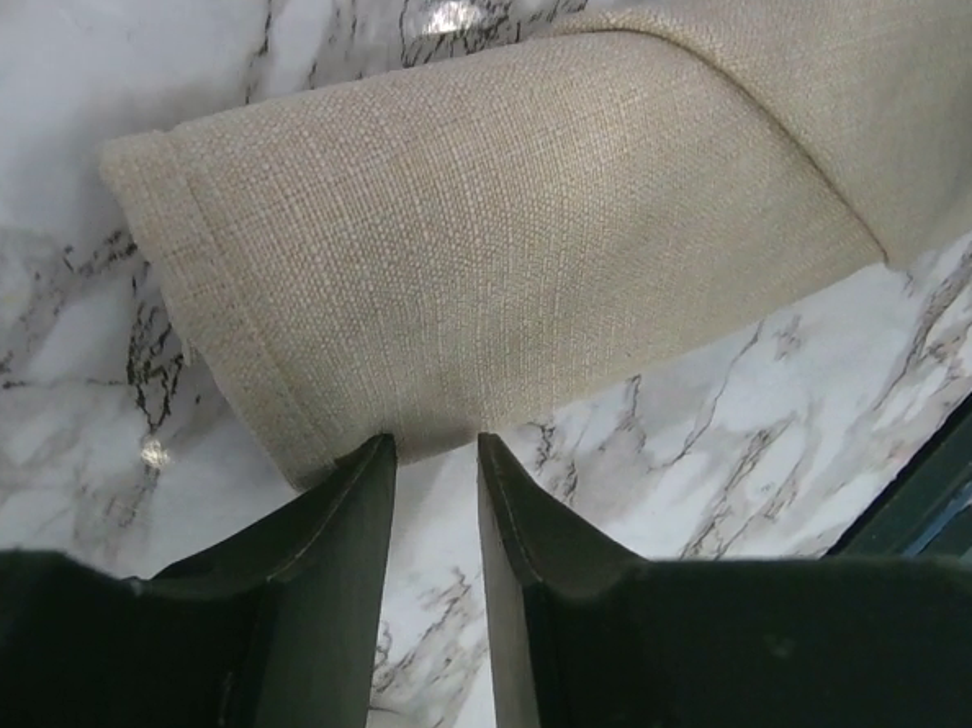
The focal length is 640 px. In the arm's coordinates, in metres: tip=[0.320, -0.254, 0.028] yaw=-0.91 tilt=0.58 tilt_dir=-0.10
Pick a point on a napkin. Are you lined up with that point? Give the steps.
Napkin: at (498, 228)
Spot straight below the gripper: (425, 446)
Error right in the picture ≈ 0.010 m
Error up in the picture ≈ 0.055 m
Picture right, in the arm's axes = (cos(yaw), sin(yaw)) = (cos(-0.91), sin(-0.91)) = (0.614, -0.790)
Picture up, in the arm's axes = (-sin(yaw), cos(yaw)) = (0.790, 0.614)
Move = error right × picture right + error up × picture up = 0.010 × (0.614, -0.790) + 0.055 × (0.790, 0.614) = (0.050, 0.026) m
Target = tip + move = (0.320, -0.254) + (0.050, 0.026) = (0.370, -0.228) m
Length of the move = √(0.050² + 0.026²) = 0.056 m
Lined up (within 0.02 m)? 0.056 ≥ 0.02, so no
